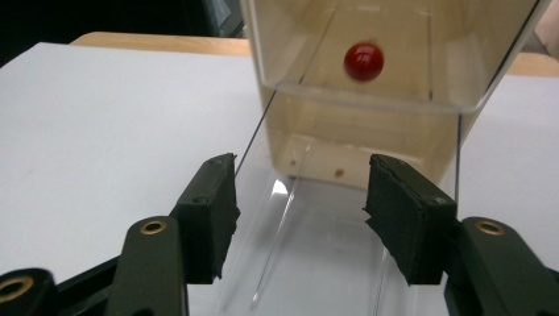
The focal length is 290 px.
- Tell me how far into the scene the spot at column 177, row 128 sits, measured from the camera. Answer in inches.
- 12.8 in
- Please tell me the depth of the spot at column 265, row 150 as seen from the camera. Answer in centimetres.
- 28.8 cm
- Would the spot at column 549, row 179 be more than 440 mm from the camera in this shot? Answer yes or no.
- No
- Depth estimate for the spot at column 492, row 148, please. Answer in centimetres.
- 26.2 cm
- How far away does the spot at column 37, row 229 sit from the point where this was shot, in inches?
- 9.9 in
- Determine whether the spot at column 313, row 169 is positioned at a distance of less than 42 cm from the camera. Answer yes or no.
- Yes
